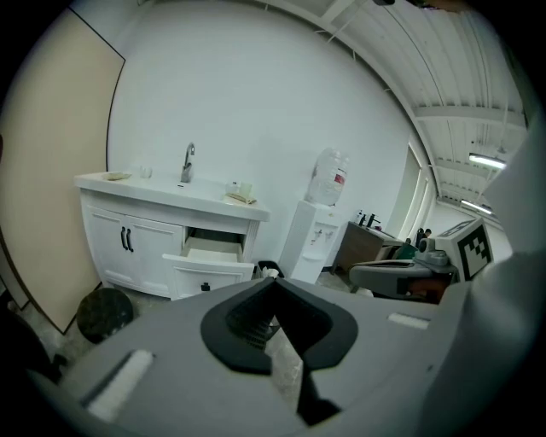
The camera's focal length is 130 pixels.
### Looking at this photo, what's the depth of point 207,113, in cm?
69.4 cm

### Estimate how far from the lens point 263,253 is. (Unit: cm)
118.7 cm

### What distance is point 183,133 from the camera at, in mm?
692 mm

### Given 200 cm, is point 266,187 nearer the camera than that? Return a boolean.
true

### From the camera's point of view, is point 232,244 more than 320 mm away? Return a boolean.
true

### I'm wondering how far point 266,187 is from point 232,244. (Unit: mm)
564 mm

